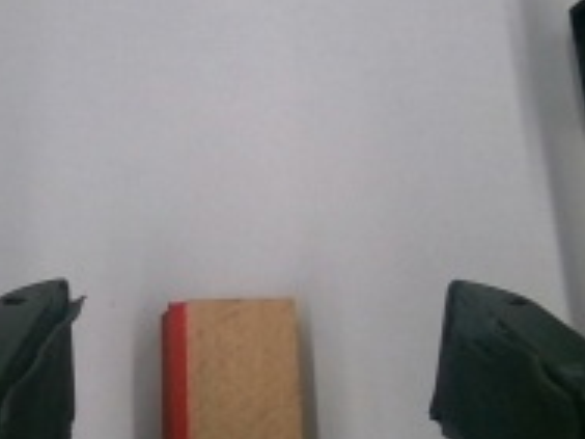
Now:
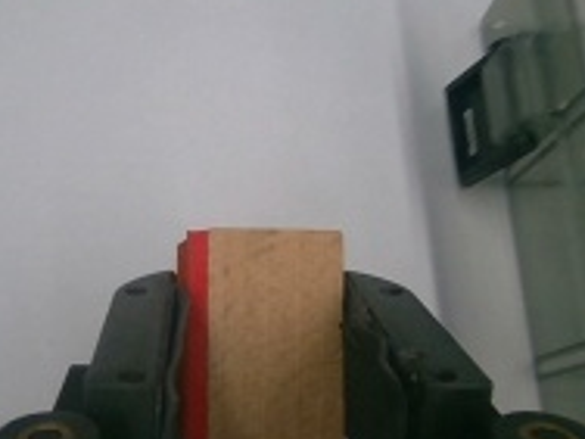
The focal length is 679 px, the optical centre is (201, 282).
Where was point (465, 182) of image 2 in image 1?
out of view
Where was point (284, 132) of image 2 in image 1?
[375, 65]
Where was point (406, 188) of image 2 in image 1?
[519, 128]
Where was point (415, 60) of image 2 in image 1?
out of view
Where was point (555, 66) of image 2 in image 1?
out of view
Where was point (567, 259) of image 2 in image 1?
out of view
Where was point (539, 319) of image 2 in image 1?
out of view
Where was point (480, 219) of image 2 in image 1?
out of view
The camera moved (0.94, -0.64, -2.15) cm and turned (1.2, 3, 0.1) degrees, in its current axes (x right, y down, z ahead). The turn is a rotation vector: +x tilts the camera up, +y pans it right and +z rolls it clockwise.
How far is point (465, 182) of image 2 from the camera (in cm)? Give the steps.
In image 1: out of view, so can't triangulate
Depth ≈ 16.5 cm
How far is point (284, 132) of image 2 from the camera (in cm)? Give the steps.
In image 1: (375, 65)
Lens distortion: small
Without the rotation = (375, 65) rotated by (-1.2, -3, -0.1) degrees = (336, 83)
Disparity in x = 336 − 284 = 52 px
Pixels from centre = 336 − 201 = 135 px
Depth = (focal length × move right − pixels from centre × move ahead) ÷ disparity = (679 × 0.94 − 135 × (-2.15)) ÷ 52 = (638.26 − (-290.25)) ÷ 52 = 928.51 ÷ 52 = 17.9 cm
